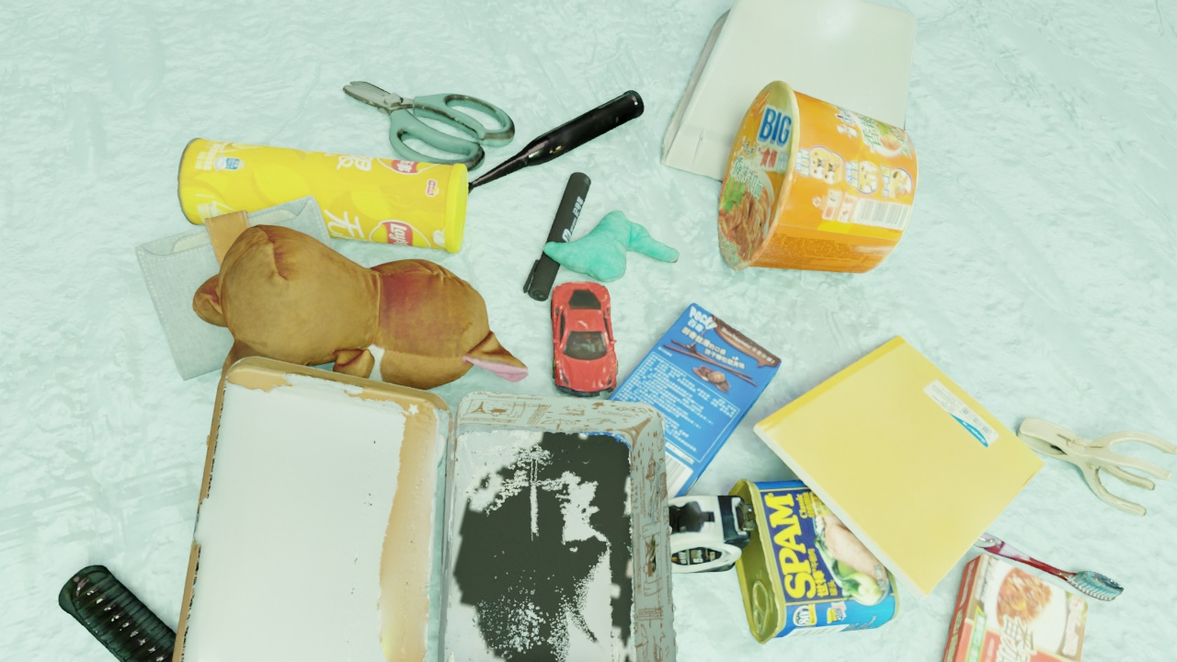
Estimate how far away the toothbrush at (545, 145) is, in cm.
75.4
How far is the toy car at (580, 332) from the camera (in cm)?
64.0
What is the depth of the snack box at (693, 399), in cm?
62.2
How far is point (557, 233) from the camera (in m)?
0.695
